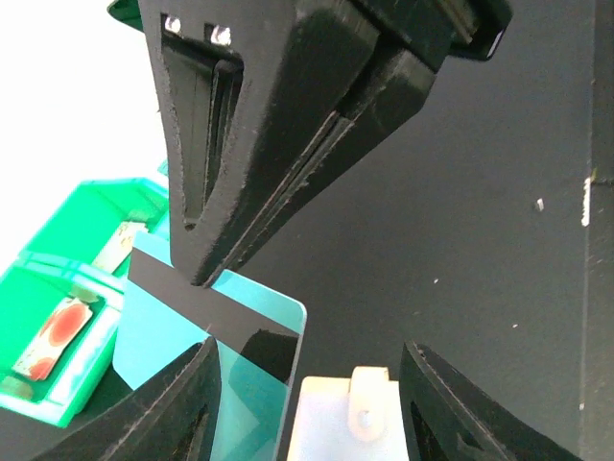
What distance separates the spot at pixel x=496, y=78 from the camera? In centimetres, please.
around 38.2cm
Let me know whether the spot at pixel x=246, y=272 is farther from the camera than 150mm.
yes
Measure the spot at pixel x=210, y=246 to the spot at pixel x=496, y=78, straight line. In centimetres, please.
around 39.7cm
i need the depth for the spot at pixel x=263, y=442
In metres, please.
around 0.090m
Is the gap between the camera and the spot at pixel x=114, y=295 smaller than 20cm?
no
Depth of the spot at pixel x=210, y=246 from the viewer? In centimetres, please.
around 9.2cm
